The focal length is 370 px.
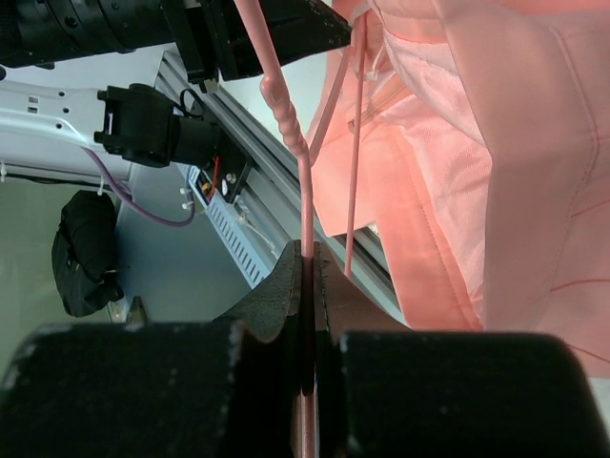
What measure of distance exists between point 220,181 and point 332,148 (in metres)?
0.22

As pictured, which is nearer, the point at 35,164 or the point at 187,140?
the point at 187,140

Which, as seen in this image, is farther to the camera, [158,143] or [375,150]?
[158,143]

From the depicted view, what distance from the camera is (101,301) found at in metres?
0.83

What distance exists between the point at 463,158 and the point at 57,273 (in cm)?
93.7

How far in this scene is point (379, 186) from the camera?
0.999 ft

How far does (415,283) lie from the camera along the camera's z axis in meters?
0.27

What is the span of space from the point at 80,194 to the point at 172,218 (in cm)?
40.2

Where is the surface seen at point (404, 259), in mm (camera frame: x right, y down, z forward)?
(63, 26, 283)

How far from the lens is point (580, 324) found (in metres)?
0.20

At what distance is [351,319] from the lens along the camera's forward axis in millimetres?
78

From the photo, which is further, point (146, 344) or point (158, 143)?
point (158, 143)

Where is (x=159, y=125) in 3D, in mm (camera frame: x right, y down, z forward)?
(-193, -118, 442)

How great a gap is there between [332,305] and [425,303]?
0.625 feet

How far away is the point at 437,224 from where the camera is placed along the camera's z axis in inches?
10.73

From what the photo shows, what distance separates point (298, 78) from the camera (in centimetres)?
43.1

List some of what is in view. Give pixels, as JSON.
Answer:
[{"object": "thin salmon-pink hanger", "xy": [303, 182]}]

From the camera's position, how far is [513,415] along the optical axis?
3.5 centimetres
